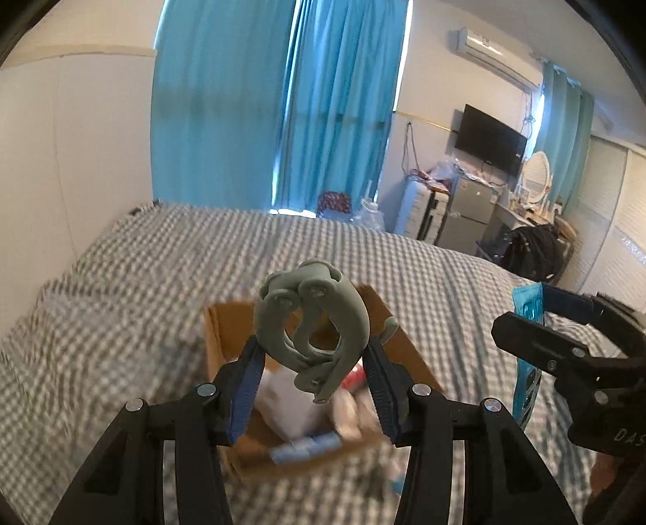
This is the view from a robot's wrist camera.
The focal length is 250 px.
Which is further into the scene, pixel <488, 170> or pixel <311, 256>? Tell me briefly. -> Pixel <488, 170>, I'd say.
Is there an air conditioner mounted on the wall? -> Yes, there is.
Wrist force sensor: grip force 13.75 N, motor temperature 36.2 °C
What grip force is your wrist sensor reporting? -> 13.75 N
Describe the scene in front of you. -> My gripper is holding a grey-green, ring-shaped plastic object over a bed with a checkered cover, where an open cardboard box holds assorted items. Another gripper at the right holds a light blue packet. Behind the bed are blue curtains, a wall-mounted TV, an air conditioner, a small fridge and a white oval mirror.
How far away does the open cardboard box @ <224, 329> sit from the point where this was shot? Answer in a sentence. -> It's 0.27 metres away.
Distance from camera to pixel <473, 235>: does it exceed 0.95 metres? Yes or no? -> Yes
